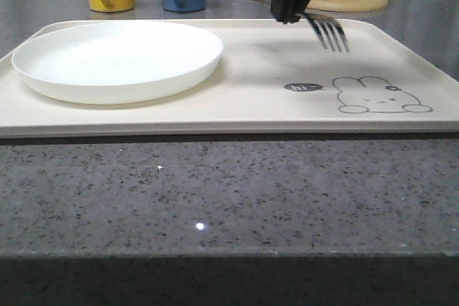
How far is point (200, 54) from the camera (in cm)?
42.6
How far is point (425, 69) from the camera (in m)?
0.362
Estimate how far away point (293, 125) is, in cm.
26.6
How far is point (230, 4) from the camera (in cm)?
83.8
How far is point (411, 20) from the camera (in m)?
0.797
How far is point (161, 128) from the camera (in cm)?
26.5
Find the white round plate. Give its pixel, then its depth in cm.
(50, 61), 40.5 cm
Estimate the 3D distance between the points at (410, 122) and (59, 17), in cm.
69.2
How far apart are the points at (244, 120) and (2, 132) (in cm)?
15.2
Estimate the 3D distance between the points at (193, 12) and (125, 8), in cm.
10.0
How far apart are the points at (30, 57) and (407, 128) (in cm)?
32.0
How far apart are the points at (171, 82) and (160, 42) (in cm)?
15.6
